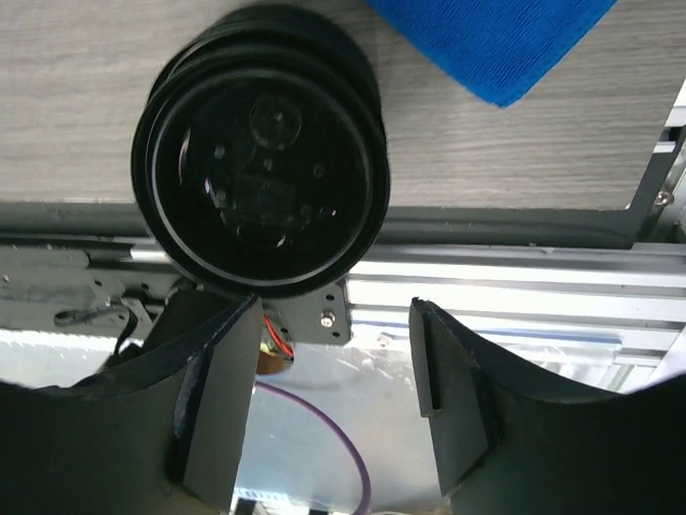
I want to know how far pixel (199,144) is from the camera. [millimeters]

155 mm

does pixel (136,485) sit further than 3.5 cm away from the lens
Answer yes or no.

yes

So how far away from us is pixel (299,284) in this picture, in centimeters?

17.1 cm

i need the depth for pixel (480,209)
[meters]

0.247 m

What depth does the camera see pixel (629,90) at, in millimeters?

179 mm

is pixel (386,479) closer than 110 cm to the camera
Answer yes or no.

yes

